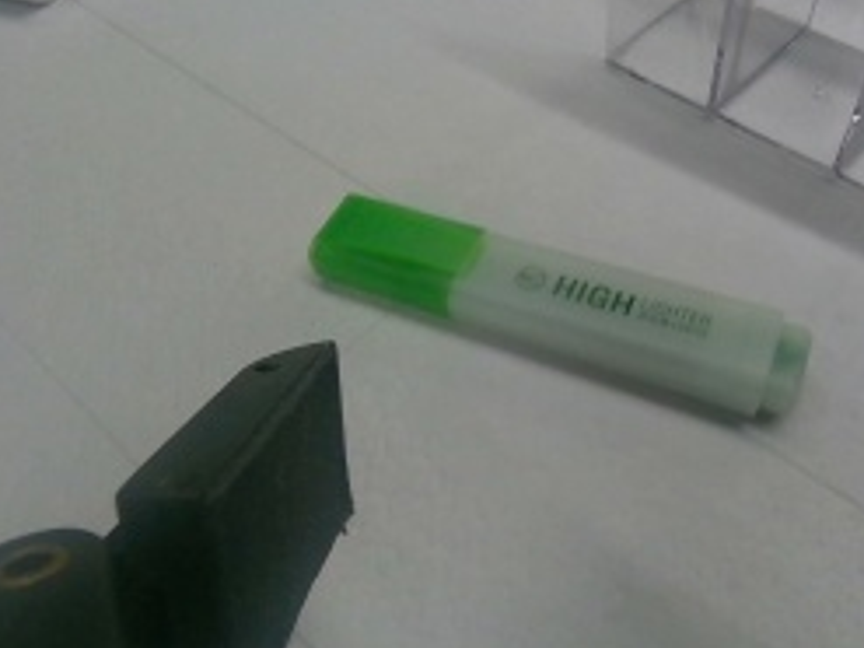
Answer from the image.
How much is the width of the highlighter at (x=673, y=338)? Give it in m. 0.024
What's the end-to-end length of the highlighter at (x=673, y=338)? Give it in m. 0.119
